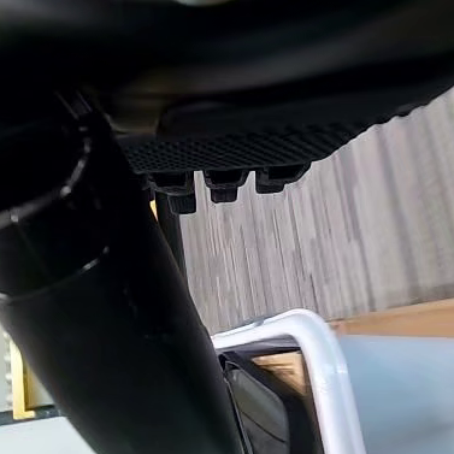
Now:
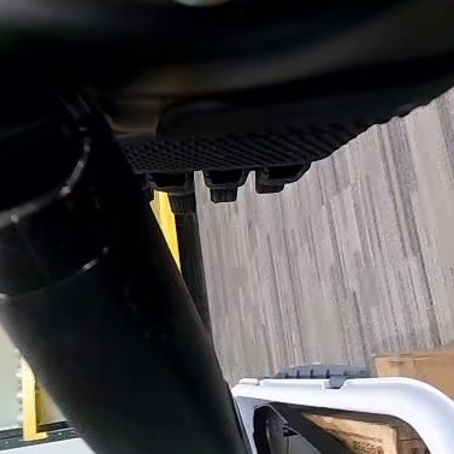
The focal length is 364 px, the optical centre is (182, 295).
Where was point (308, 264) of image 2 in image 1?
[275, 251]
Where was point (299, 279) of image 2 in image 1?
[267, 265]
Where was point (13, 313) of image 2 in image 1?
on the gripper
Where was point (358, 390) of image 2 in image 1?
[272, 324]
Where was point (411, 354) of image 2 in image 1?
[344, 319]
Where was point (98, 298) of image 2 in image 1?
on the gripper
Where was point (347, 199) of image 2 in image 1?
[305, 192]
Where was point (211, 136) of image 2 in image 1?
on the gripper
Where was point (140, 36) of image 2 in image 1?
on the gripper
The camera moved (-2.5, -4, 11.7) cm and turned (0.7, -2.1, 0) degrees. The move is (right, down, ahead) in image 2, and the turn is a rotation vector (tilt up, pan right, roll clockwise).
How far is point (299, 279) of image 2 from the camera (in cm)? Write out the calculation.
In image 1: (267, 265)
Lens distortion: small
Without the rotation = (267, 265) rotated by (-0.7, 2.1, 0) degrees = (281, 269)
Disparity in x = 281 − 299 = -18 px
Pixels from centre = 281 − 182 = 99 px
Depth = (focal length × move right − pixels from centre × move ahead) / disparity = (364 × (-2.5) − 99 × 11.7) / (-18) = (-910 − 1158.3) / (-18) = -2068.3 / (-18) = 114.9 cm
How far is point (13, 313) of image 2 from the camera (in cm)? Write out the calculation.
In image 1: it moves with the camera, so can't triangulate
Depth ≈ 5.9 cm
